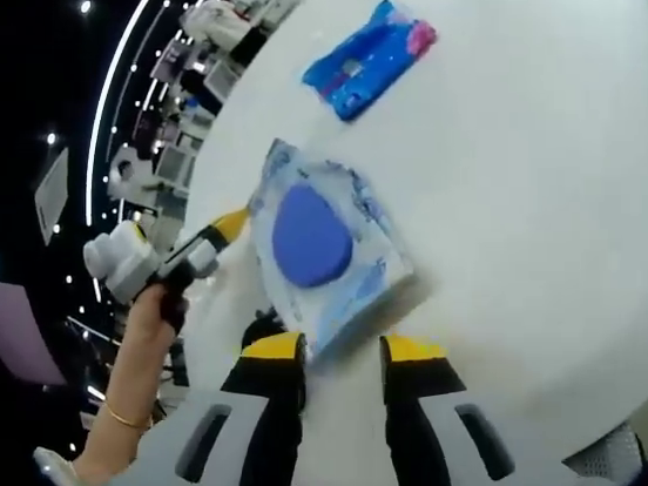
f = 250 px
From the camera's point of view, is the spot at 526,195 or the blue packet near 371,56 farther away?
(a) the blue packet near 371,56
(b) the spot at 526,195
(a)
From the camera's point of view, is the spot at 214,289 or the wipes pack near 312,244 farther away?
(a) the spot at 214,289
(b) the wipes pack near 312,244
(a)
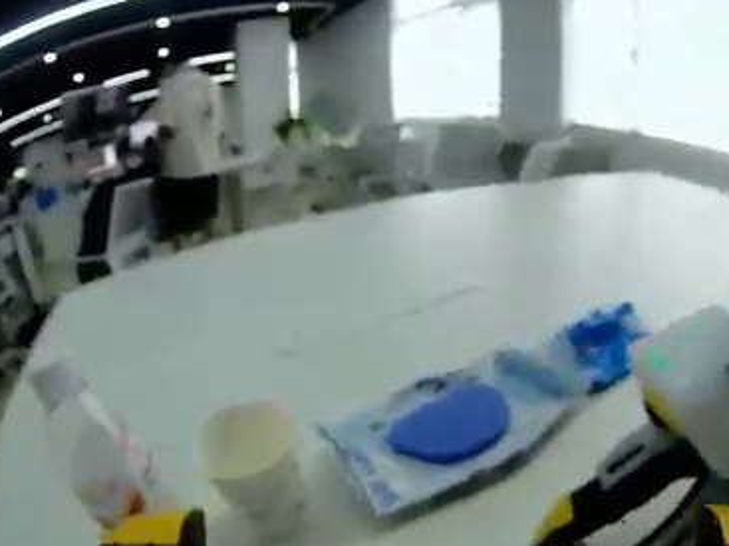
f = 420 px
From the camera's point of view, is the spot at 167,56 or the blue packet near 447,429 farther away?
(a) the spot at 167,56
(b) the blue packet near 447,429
(a)
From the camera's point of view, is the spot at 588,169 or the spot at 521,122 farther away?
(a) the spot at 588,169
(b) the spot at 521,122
(b)
